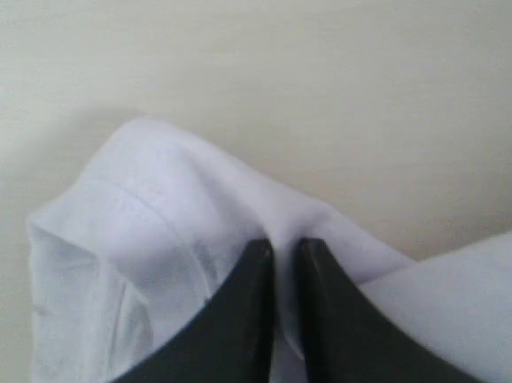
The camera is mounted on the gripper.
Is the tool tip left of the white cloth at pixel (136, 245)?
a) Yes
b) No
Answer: b) No
